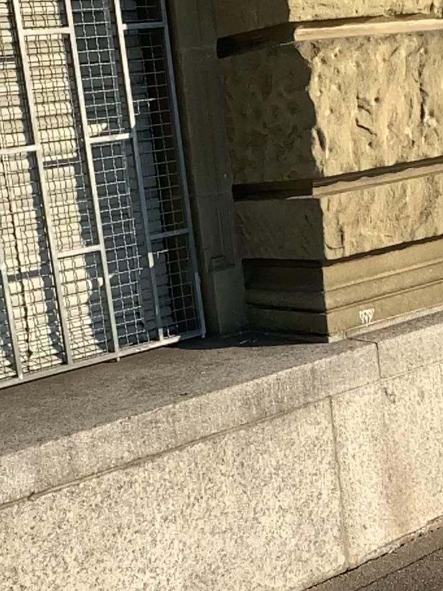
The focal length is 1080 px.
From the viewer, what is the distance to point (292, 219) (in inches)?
150

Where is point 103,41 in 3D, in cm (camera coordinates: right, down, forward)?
(-41, -89, 380)

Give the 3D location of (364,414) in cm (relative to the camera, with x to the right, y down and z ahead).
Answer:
(48, 40, 364)

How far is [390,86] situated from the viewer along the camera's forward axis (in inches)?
151

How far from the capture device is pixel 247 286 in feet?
12.9

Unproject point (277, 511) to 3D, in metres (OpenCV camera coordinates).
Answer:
(0.18, 0.68, 3.40)

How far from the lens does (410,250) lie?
156 inches

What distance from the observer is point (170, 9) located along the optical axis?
389 centimetres

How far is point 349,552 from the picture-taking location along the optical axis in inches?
142

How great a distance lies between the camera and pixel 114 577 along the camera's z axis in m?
3.03

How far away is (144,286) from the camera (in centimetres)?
398

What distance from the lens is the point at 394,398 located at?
12.2ft
